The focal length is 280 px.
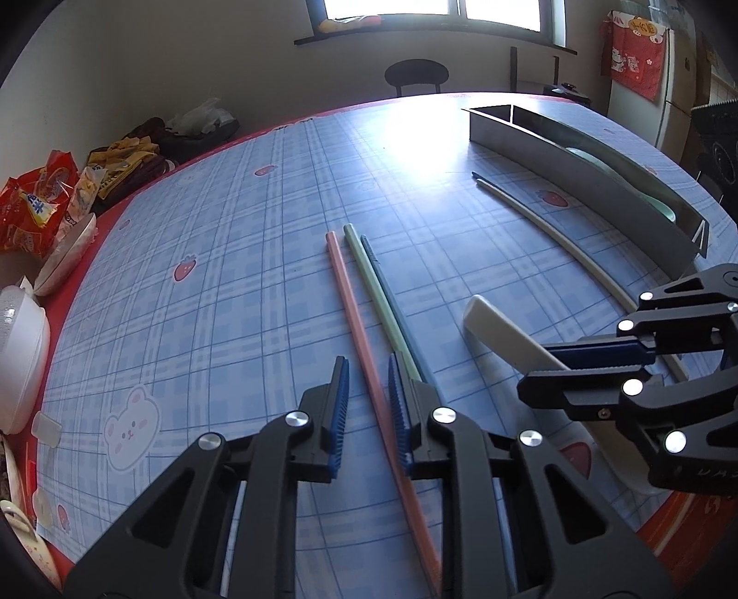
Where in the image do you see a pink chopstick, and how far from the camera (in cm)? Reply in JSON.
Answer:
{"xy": [355, 318], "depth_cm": 14.7}

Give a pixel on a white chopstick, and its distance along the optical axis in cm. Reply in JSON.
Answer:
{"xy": [554, 235], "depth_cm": 16.6}

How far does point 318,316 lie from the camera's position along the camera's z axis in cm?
15.5

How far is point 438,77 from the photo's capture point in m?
0.830

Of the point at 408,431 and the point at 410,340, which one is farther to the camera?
the point at 410,340

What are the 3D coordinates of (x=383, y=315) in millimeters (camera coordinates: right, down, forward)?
(7, 10, 146)

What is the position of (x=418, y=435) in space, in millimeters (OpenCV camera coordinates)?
(14, 40, 73)

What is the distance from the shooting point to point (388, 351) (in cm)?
13.6

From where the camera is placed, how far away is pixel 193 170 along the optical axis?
0.381 m

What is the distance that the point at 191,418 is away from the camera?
12.3 centimetres

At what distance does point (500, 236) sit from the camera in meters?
0.176

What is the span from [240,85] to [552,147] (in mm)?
1165

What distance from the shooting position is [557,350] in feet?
0.330

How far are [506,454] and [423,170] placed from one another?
0.243 m

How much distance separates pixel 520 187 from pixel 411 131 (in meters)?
0.174

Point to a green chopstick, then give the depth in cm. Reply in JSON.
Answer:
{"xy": [378, 295], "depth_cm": 15.4}

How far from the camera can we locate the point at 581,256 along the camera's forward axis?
0.149m

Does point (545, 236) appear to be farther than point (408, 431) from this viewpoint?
Yes

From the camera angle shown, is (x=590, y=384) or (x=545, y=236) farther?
(x=545, y=236)

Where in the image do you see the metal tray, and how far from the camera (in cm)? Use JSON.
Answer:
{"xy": [577, 180], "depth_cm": 18.2}

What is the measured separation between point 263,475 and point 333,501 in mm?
60
